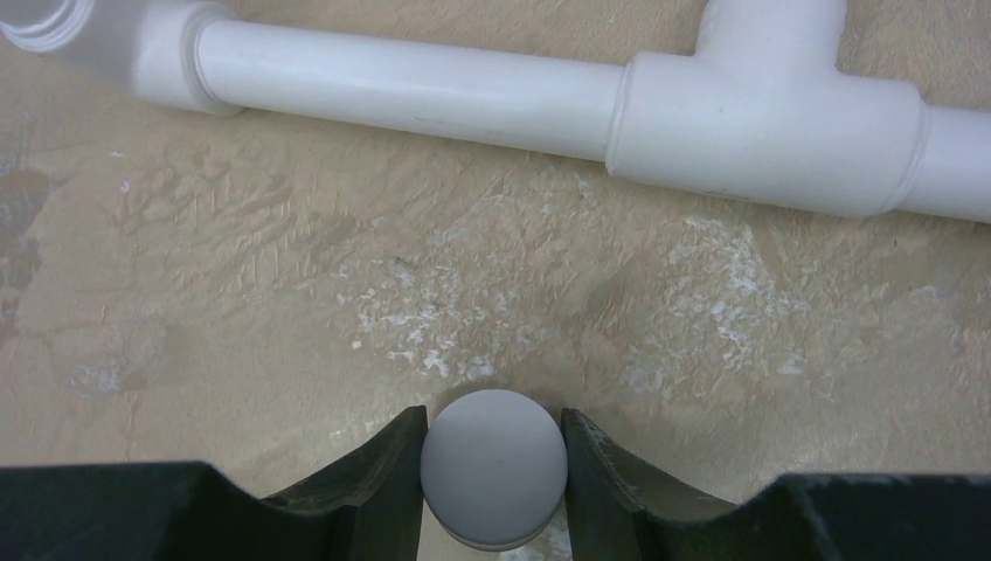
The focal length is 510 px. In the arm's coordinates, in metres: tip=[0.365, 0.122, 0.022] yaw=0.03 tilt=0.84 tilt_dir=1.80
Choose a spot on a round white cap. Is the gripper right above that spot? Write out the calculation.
Round white cap: pixel (496, 468)
Where the gripper would land: (496, 411)
Gap right in the image: about 0.004 m
Gap up in the image: about -0.011 m
Image right, in the arm's axes = (cos(yaw), sin(yaw)) = (cos(0.03), sin(0.03)) = (1.000, 0.030)
Image up, in the arm's axes = (-sin(yaw), cos(yaw)) = (-0.030, 1.000)
Move = gap right * image right + gap up * image up = 0.004 * (1.000, 0.030) + (-0.011) * (-0.030, 1.000) = (0.004, -0.011) m
Goal = tip + move = (0.365, 0.122) + (0.004, -0.011) = (0.369, 0.111) m
Distance to move = sqrt(0.004^2 + (-0.011)^2) = 0.012 m
Lined up (within 0.02 m)? 0.012 < 0.02, so yes
